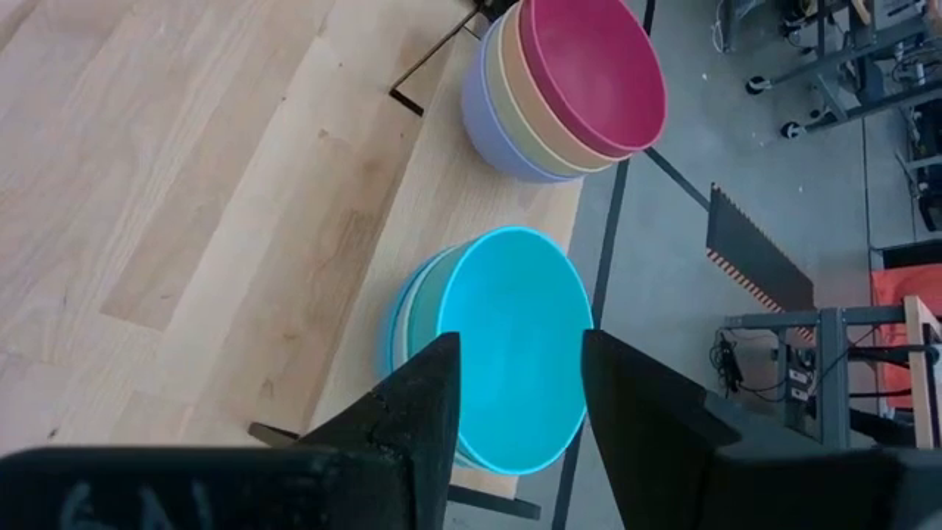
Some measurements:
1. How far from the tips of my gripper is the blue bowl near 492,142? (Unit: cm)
29.5 cm
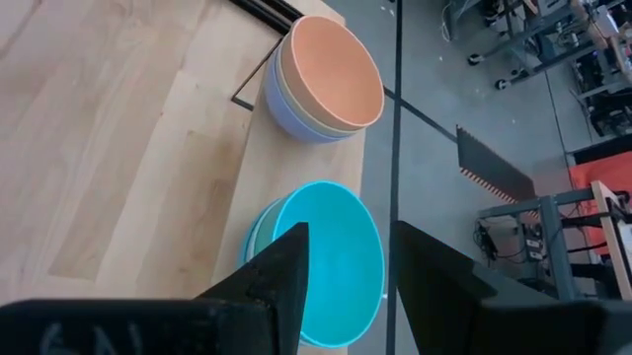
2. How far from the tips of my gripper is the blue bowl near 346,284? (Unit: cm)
28.1 cm
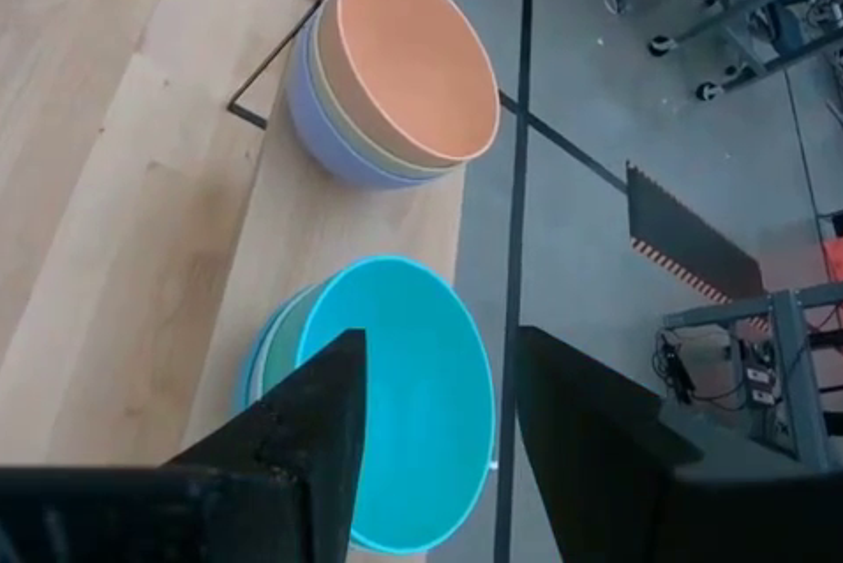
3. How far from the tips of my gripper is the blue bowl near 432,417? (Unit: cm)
28.5 cm
